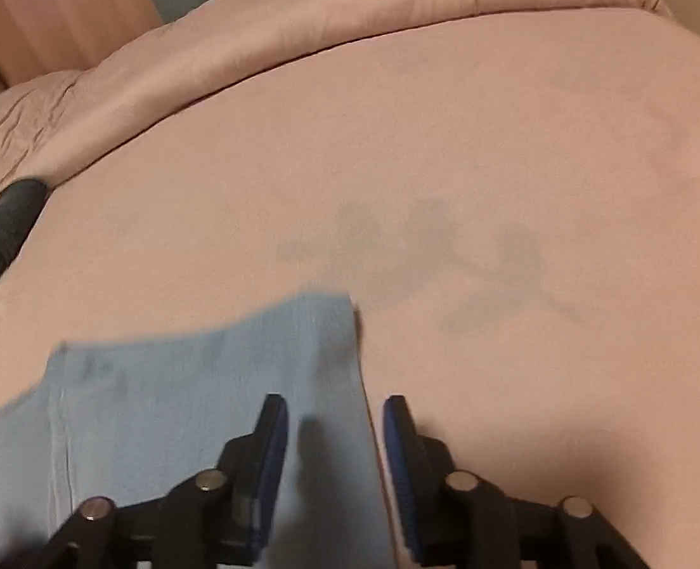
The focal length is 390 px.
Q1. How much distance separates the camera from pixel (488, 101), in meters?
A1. 0.288 m

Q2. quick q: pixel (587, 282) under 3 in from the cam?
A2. no

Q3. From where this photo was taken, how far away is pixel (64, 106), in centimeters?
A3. 85.8 cm

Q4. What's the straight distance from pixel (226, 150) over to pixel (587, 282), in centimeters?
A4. 35.3 cm

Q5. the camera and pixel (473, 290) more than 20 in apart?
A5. no

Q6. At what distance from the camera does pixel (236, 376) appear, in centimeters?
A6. 17.7 cm

